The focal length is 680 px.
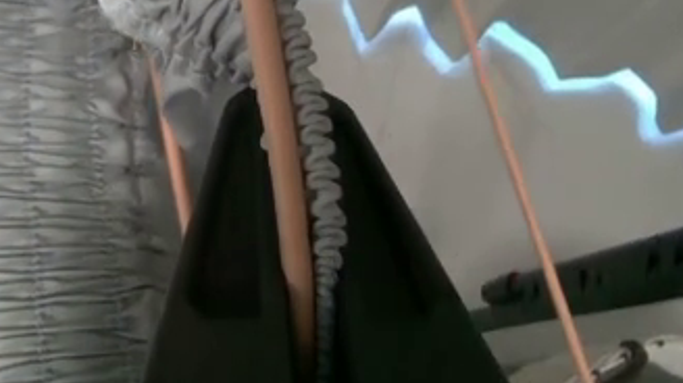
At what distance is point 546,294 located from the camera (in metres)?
0.628

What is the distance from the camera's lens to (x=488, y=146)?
128.2cm

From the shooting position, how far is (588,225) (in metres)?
1.295

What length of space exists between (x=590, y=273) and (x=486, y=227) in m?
0.692

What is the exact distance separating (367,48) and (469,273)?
444mm

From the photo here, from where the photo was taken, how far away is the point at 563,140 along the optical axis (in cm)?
131.9

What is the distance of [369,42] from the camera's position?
50.29 inches

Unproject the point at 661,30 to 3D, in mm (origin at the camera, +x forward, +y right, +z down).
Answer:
(1165, 511, -265)

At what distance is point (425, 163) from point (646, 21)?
41.8 centimetres

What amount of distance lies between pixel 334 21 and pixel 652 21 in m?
0.526

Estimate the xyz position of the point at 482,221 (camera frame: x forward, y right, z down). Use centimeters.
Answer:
(125.0, 23.9, 5.0)

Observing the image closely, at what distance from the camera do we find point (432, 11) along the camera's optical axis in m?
1.231

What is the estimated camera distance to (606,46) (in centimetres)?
123.7

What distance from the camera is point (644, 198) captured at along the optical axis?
1.332 meters

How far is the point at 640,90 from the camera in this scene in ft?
4.455

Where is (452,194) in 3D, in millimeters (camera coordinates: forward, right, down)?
(1248, 190, 3)

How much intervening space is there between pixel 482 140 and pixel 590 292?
74.9cm
